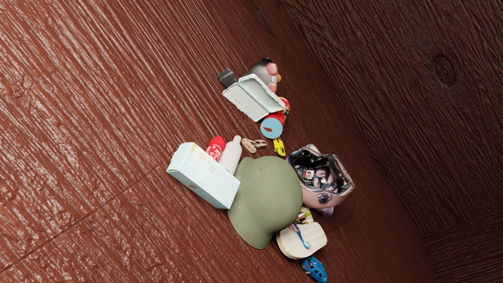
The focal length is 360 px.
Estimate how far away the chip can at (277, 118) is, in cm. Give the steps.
Opposite edges: (288, 101), (265, 137)
Physical size across the line of sight ≈ 16.3 cm
Size in pixels = sqrt((288 - 265)^2 + (137 - 101)^2) = 43 px
Depth = focal length * physical size / size in pixels = 360 * 16.3 / 43 = 136.5 cm
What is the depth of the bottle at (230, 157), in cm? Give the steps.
Opposite edges: (239, 135), (225, 169)
Physical size across the line of sight ≈ 9.9 cm
Size in pixels = sqrt((239 - 225)^2 + (169 - 135)^2) = 37 px
Depth = focal length * physical size / size in pixels = 360 * 9.9 / 37 = 96.3 cm
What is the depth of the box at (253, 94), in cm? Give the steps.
Opposite edges: (239, 78), (274, 112)
Physical size across the line of sight ≈ 16.5 cm
Size in pixels = sqrt((274 - 239)^2 + (112 - 78)^2) = 49 px
Depth = focal length * physical size / size in pixels = 360 * 16.5 / 49 = 121.2 cm
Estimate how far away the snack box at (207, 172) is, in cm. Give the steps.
Opposite edges: (174, 152), (234, 197)
Physical size across the line of sight ≈ 17.0 cm
Size in pixels = sqrt((234 - 174)^2 + (197 - 152)^2) = 75 px
Depth = focal length * physical size / size in pixels = 360 * 17.0 / 75 = 81.6 cm
